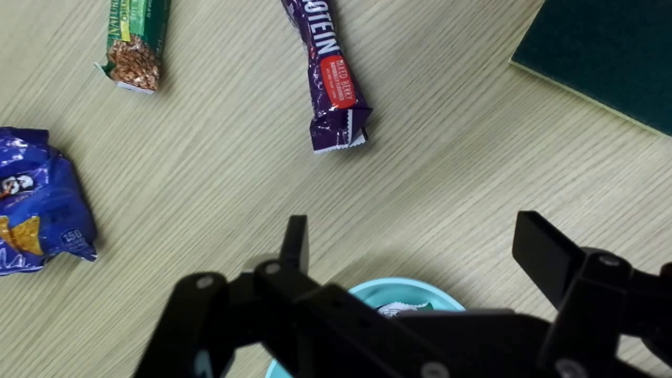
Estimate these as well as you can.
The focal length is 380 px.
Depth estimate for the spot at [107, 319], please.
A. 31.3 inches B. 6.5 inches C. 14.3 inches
C.
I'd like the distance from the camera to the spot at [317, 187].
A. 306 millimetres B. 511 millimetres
A.
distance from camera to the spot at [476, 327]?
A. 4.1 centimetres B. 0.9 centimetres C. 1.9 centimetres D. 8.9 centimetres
D.
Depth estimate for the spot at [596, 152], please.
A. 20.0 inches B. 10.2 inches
B.
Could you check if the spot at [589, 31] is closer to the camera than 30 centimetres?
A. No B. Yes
B.
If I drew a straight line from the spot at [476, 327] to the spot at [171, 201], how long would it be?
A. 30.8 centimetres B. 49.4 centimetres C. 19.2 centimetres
A.
